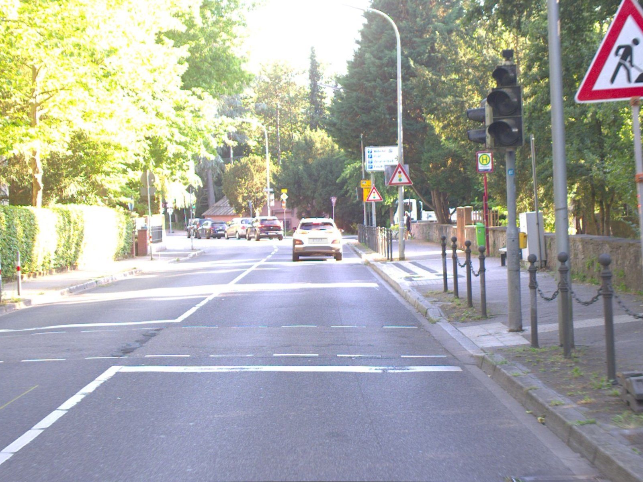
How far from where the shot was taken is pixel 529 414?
11.1 m

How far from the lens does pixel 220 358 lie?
15361 millimetres

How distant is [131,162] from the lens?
5567cm

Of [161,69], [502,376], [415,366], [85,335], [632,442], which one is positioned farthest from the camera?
[161,69]

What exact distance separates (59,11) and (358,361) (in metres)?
26.2

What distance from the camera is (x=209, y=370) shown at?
14.1 meters

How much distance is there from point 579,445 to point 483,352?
21.2ft

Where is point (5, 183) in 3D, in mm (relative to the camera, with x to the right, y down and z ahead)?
(-11991, -2166, 52155)

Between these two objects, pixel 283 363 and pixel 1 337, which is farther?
pixel 1 337

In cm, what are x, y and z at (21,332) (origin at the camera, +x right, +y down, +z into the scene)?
(-448, 135, 2055)

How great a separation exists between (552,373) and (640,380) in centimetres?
108

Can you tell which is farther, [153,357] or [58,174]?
[58,174]

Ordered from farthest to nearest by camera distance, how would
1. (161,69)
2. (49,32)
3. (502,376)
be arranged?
(161,69) → (49,32) → (502,376)

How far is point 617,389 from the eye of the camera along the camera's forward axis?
1075cm

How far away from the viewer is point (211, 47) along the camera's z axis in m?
67.2

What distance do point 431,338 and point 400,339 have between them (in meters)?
0.43

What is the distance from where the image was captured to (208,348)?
1649cm

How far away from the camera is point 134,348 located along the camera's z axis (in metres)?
16.6

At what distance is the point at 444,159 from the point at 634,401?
5681 cm

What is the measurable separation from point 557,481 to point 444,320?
1203 cm

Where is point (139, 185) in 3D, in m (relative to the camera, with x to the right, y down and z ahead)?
(-8.95, -2.72, 67.75)

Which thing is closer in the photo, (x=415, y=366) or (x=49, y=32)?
(x=415, y=366)

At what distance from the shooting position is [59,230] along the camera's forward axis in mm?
39193
